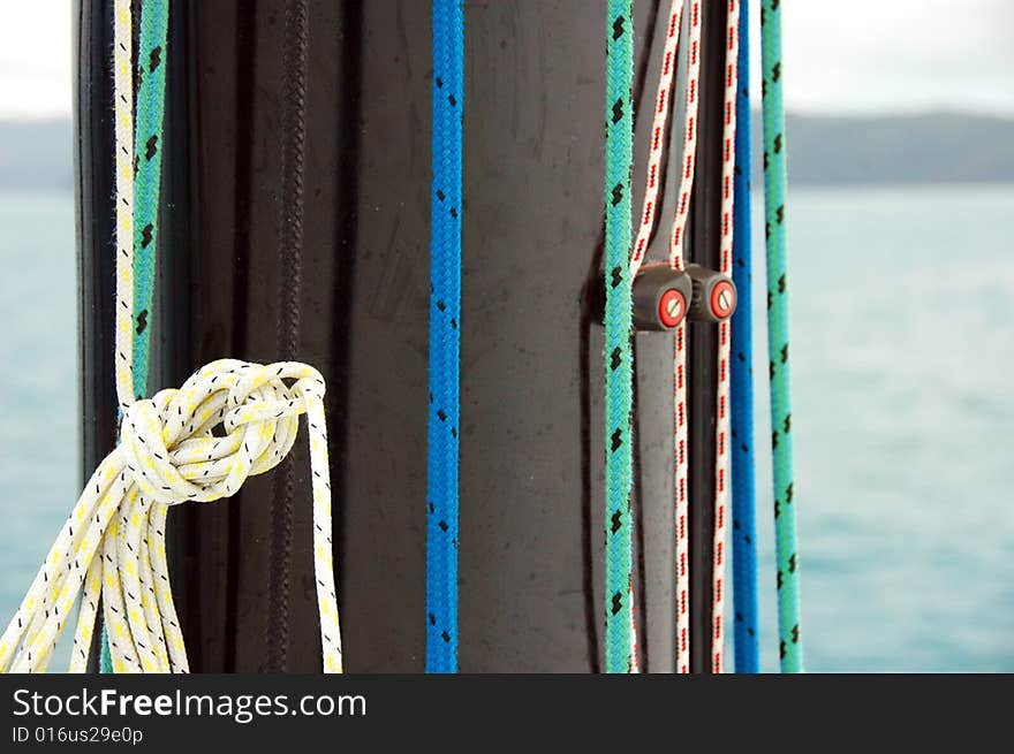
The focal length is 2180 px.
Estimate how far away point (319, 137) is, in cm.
83.5
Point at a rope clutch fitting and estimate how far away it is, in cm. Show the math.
Location: (675, 297)
Endpoints: (595, 301), (735, 294)
Size in the image = √((735 - 595)² + (301 - 294)²) = 140 px
True size ≈ 5.7 cm
Depth = focal length · true size / size in the image = 2180 · 5.7 / 140 = 88.8 cm
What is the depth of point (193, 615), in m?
0.866
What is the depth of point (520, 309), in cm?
84.9
